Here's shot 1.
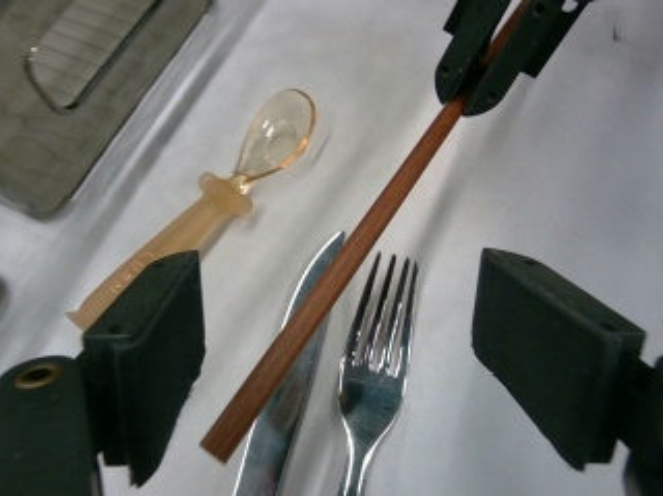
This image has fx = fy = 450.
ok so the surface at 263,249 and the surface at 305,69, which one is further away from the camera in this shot The surface at 305,69
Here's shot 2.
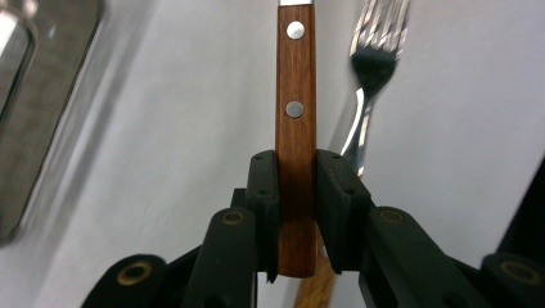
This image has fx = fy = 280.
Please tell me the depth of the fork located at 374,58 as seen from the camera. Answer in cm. Around 13.9 cm
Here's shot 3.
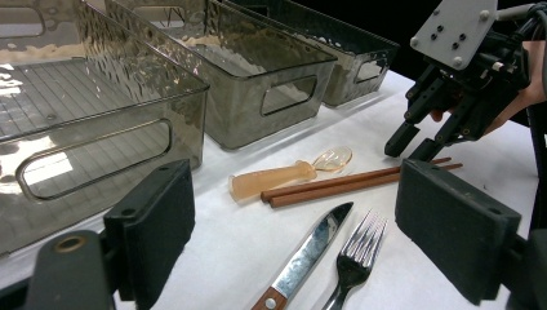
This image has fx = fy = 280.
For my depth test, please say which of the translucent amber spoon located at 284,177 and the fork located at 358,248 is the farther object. The translucent amber spoon
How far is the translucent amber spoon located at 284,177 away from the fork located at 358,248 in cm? Around 8.1 cm
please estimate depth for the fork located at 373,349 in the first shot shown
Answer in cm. Around 16.7 cm
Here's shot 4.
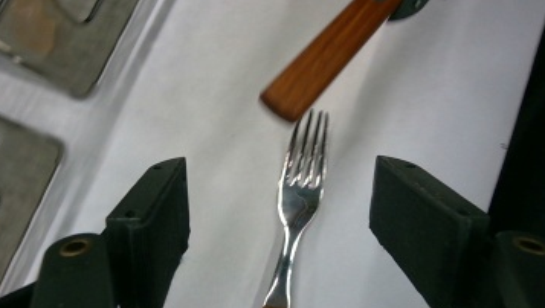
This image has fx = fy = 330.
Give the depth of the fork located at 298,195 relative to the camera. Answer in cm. Around 18.5 cm
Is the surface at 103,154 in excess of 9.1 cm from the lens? Yes
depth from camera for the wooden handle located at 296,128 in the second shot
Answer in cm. Around 8.4 cm
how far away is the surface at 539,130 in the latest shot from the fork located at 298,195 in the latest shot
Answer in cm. Around 14.9 cm
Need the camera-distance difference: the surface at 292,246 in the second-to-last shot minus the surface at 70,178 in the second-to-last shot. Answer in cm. Around 4.2 cm
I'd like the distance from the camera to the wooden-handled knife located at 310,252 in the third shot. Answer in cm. Around 19.7 cm
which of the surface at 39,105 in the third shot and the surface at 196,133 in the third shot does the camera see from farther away The surface at 39,105 in the third shot
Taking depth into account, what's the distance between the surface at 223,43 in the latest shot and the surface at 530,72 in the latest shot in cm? Around 18.2 cm
